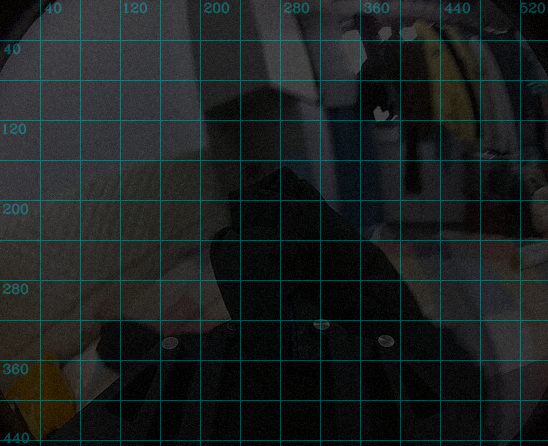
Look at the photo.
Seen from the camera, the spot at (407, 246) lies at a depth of 0.661m.
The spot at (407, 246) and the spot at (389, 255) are 0.094m apart.
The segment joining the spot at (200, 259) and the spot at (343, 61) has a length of 1.919m.
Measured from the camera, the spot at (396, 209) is 1.840m away.
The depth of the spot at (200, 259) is 0.755m.
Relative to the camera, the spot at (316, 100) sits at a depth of 1.338m.
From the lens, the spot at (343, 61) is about 1.345m away.
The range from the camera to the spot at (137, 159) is 0.793m.
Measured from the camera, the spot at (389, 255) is 0.647m away.
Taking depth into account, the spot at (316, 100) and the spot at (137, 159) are 1.270m apart.
